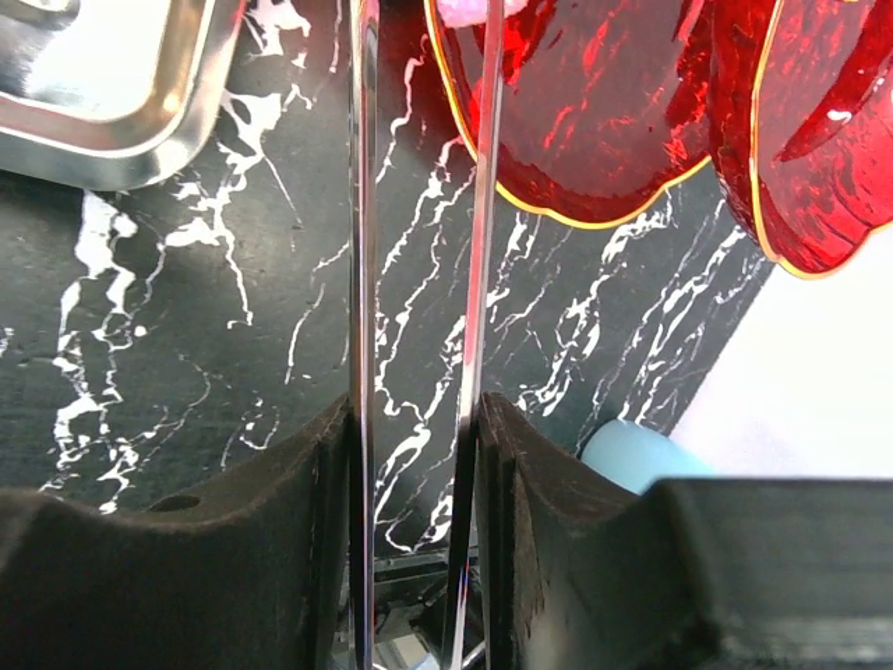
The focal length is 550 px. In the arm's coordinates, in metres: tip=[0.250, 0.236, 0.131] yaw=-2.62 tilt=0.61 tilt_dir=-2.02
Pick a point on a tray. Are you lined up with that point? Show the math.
Tray: at (113, 83)
Where the gripper would land if lowered straight down: (283, 252)
Offset right in the image: about -0.048 m
Offset up in the image: about 0.069 m
Image right, in the arm's axes = (cos(yaw), sin(yaw)) = (cos(-2.62), sin(-2.62)) = (-0.867, -0.498)
Image up, in the arm's axes = (-sin(yaw), cos(yaw)) = (0.498, -0.867)
Move = offset right * image right + offset up * image up = -0.048 * (-0.867, -0.498) + 0.069 * (0.498, -0.867) = (0.076, -0.036) m
Target = tip + move = (0.250, 0.236) + (0.076, -0.036) = (0.326, 0.200) m
Distance to move = sqrt(0.076^2 + (-0.036)^2) = 0.084 m
Lined up (within 0.02 m)? 0.084 >= 0.02, so no
